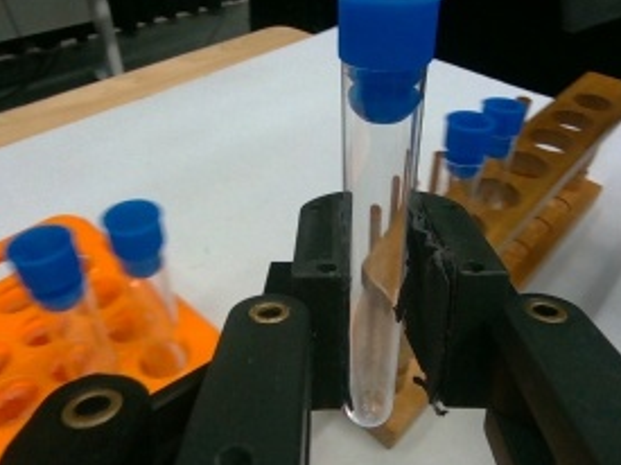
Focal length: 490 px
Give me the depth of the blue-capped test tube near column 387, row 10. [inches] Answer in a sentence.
The z-distance from the camera to the blue-capped test tube near column 387, row 10 is 2.4 in.
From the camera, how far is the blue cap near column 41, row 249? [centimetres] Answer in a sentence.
The range from the camera to the blue cap near column 41, row 249 is 12.3 cm.
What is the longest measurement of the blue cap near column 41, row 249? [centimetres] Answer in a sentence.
A ruler laid along the blue cap near column 41, row 249 would read about 2.2 cm.
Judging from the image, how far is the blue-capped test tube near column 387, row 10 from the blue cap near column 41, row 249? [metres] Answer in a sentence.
A string stretched from the blue-capped test tube near column 387, row 10 to the blue cap near column 41, row 249 would measure 0.107 m.
